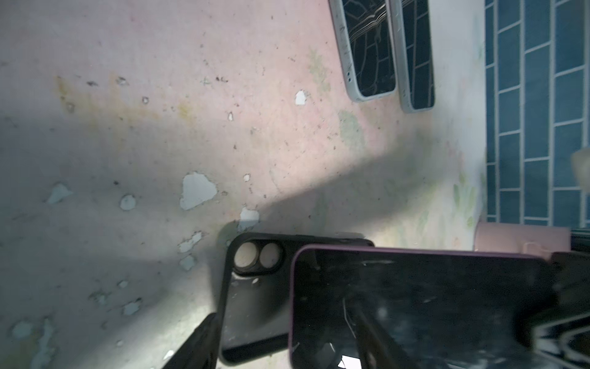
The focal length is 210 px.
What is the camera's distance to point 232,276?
0.129 metres

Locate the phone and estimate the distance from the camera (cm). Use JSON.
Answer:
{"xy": [415, 303], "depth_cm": 11.1}

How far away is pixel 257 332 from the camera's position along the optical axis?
0.458 feet

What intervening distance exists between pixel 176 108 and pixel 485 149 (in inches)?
24.11

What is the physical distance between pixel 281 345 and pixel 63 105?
0.171 meters

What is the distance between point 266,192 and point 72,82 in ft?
0.337

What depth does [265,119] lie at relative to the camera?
0.461ft

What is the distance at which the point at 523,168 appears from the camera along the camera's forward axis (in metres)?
0.474

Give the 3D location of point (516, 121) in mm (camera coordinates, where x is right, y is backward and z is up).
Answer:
(523, -472, 171)

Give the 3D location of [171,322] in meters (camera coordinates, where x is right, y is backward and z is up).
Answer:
(-0.062, -0.110, -0.060)

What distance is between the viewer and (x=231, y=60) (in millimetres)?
126

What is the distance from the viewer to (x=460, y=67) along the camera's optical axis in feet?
1.181

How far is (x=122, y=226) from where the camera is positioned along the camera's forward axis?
3.86 inches

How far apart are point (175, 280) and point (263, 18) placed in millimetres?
162

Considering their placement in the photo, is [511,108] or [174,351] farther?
[511,108]

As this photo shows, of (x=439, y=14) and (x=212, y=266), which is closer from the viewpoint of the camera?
(x=212, y=266)

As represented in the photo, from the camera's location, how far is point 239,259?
5.20 inches

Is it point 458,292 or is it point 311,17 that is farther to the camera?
point 311,17
